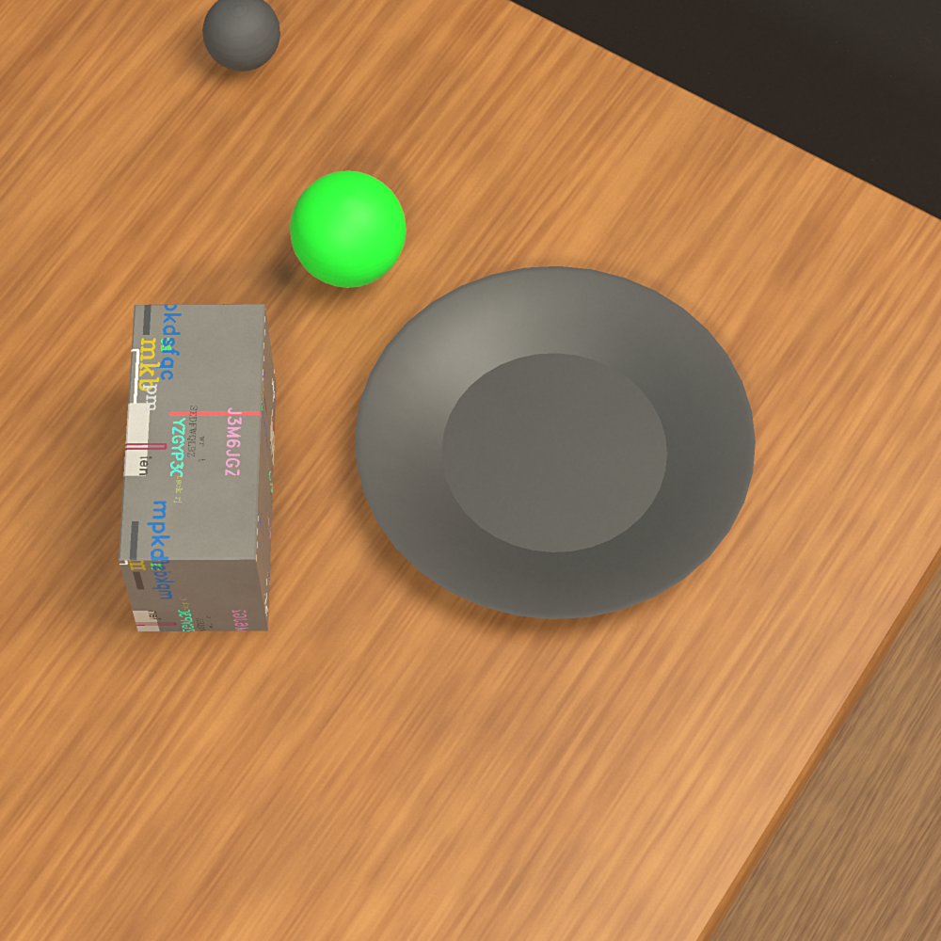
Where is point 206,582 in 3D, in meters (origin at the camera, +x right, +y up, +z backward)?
(-0.118, -0.050, -1.232)

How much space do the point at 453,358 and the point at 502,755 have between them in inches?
8.00

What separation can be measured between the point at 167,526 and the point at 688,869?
0.277 meters

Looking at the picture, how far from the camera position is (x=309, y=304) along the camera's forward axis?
136.0 centimetres

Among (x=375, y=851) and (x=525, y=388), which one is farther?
(x=525, y=388)

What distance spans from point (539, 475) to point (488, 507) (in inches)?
1.16

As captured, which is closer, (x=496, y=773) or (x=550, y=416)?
(x=496, y=773)

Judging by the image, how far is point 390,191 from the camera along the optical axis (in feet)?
4.403

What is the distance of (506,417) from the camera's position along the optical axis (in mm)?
1326

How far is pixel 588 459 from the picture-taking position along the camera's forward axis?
1.315 metres

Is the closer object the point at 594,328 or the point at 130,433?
the point at 130,433

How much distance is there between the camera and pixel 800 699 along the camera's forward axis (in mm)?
1261

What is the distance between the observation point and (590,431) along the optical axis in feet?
4.337

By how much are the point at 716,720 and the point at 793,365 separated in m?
0.191

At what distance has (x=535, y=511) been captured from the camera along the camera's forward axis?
1.302 m

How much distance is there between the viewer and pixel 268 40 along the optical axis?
1.401 meters

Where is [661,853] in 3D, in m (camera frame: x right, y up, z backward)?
(0.085, -0.171, -1.228)
